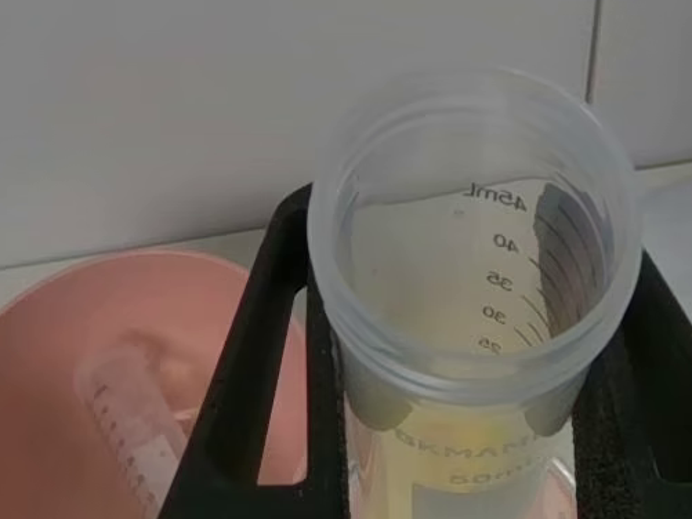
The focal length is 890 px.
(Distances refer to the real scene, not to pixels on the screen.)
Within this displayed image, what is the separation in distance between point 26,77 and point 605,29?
25.0 cm

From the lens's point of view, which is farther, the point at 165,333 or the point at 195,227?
the point at 195,227

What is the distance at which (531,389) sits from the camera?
0.091 m

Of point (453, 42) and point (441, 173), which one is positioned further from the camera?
point (453, 42)

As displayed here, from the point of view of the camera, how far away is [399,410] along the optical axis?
0.324 feet

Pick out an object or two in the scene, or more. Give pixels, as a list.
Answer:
- emptied clear graduated tube (137, 428)

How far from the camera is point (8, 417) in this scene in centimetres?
36.9

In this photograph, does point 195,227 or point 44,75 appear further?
point 195,227

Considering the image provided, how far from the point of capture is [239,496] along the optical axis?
79 mm

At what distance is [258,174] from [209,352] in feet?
0.309

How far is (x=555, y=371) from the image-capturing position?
0.090 meters

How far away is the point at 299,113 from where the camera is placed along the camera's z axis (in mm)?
408

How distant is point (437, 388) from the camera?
93 millimetres

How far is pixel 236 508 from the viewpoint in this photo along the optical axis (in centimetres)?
7.8

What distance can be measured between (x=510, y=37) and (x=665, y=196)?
0.407 feet

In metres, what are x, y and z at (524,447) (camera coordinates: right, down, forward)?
(0.021, 0.022, 0.106)

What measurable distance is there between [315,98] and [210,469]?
0.333 meters

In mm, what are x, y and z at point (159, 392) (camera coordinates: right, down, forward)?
(-78, 56, 377)
